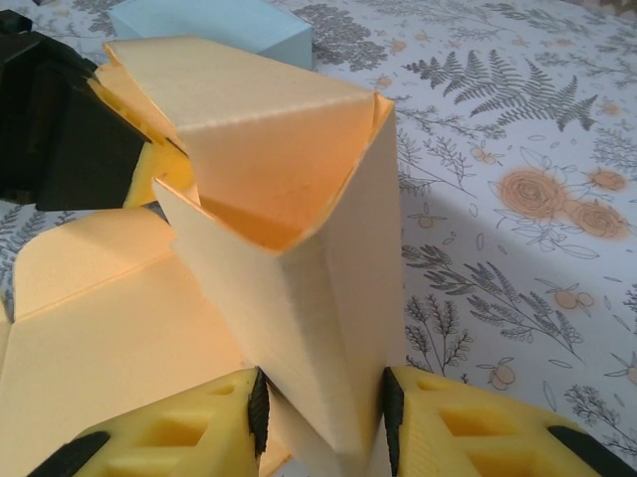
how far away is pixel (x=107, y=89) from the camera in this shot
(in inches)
About 6.6 inches
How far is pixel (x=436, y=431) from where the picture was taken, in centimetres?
About 6.2 centimetres
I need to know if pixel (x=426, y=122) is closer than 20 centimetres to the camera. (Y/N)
N
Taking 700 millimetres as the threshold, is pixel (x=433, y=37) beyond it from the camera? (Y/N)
N
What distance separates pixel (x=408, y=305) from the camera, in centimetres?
About 21.7 centimetres
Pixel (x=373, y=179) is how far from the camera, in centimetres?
About 6.8 centimetres
